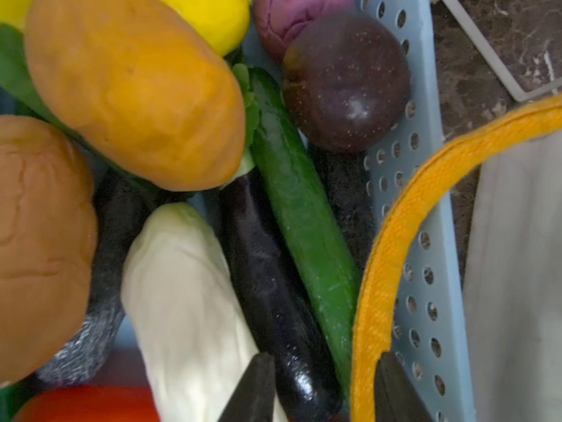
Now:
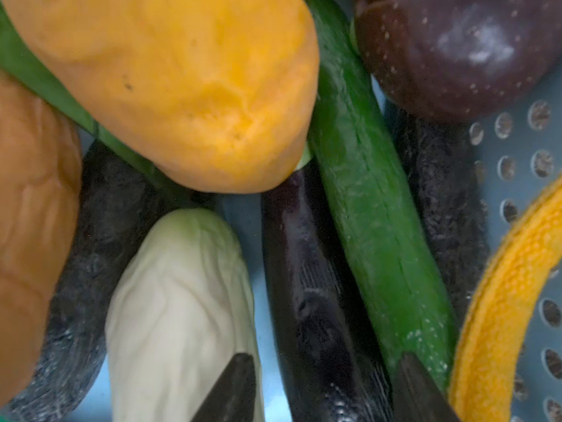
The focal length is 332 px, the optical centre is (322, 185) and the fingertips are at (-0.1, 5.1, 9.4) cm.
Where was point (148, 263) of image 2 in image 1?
[159, 243]
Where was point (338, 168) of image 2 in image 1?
[278, 181]
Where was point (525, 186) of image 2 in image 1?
[392, 192]
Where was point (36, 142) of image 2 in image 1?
[78, 178]
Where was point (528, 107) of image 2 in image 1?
[391, 145]
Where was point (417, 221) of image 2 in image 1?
[332, 216]
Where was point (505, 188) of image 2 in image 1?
[383, 196]
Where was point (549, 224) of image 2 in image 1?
[405, 213]
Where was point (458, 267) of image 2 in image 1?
[355, 249]
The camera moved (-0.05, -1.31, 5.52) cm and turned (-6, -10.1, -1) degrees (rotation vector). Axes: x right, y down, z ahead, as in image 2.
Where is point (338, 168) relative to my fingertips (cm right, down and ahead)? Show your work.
Match in image 1: (278, 181)
Lens distortion: small, but non-square pixels can throw off triangulation
Depth by eye ≈ 10.9 cm
Right of the camera = (x − centre x) × depth / focal length = (338 − 322) × 10.9 / 332 = 0.5 cm
Down from the camera = (y − centre y) × depth / focal length = (168 − 185) × 10.9 / 332 = -0.6 cm
Offset = (right, down, depth) − fingertips = (0.5, -0.6, 10.9) − (-0.1, 5.1, 9.4) = (0.6, -5.7, 1.5) cm
Between the fingers? no
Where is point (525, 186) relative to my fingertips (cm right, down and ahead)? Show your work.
Match in image 1: (392, 192)
Lens distortion: small
With the camera's turn undone = (392, 192) rotated by (6, 10.1, 1) degrees = (457, 158)
Parallax in x = 457 − 525 = -68 px
Pixels from centre = 457 − 322 = 135 px
Depth = (focal length × move right − pixels from centre × move ahead) / parallax = (332 × (-0.05) − 135 × 5.52) / (-68) = (-16.6 − 745.2) / (-68) = -761.8 / (-68) = 11.2 cm
Right of the camera = (x − centre x) × depth / focal length = (525 − 322) × 11.2 / 332 = 6.8 cm
Down from the camera = (y − centre y) × depth / focal length = (186 − 185) × 11.2 / 332 = 0.0 cm
Offset = (right, down, depth) − fingertips = (6.8, 0.0, 11.2) − (-0.1, 5.1, 9.4) = (6.9, -5.1, 1.8) cm
Between the fingers? no
